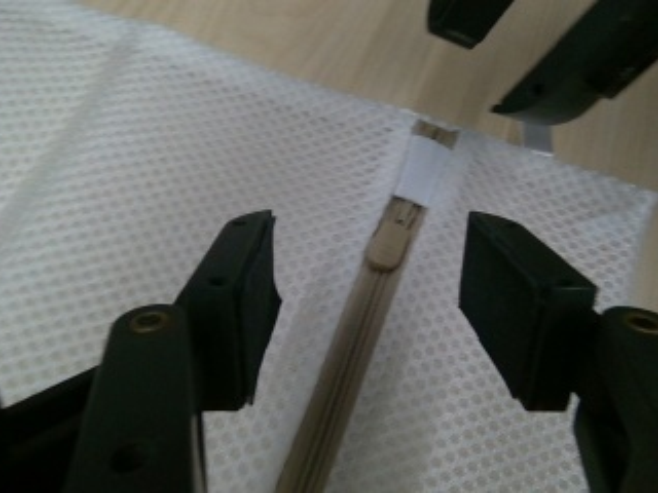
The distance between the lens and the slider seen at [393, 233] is 15.0 centimeters.
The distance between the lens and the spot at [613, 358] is 6.1 centimeters.
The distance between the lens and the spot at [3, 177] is 14.8 centimeters.
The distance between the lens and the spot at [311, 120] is 16.4 centimeters.
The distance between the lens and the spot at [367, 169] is 15.9 centimeters.
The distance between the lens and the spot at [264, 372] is 13.2 centimeters.
